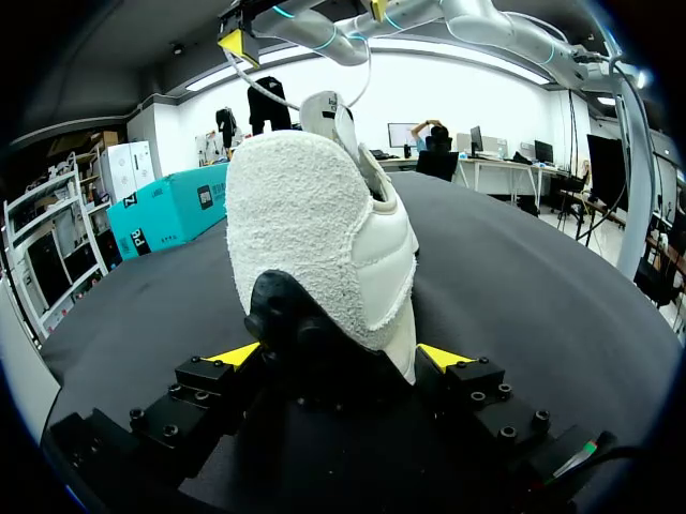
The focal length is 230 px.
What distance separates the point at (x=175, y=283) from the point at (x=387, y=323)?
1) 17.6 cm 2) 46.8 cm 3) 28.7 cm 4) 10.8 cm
3) 28.7 cm
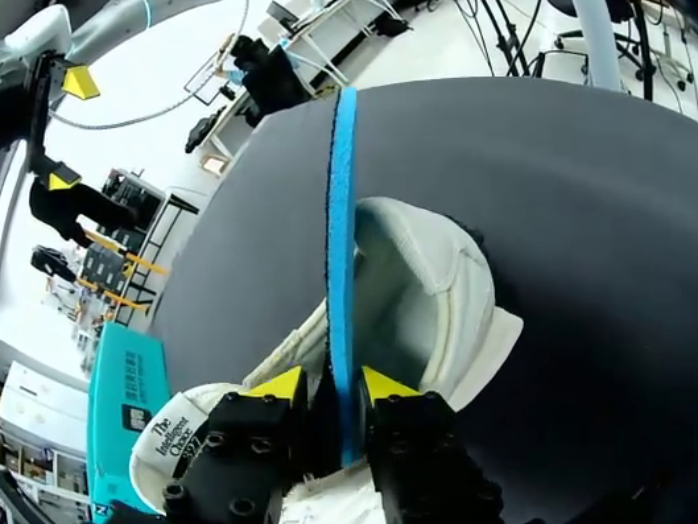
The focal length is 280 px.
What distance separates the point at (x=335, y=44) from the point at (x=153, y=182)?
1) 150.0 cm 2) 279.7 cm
2) 279.7 cm
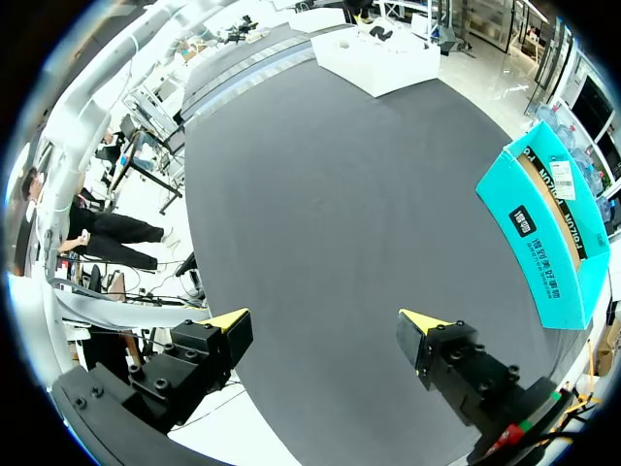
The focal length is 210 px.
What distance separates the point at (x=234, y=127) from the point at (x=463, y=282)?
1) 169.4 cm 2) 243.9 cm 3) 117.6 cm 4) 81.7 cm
4) 81.7 cm
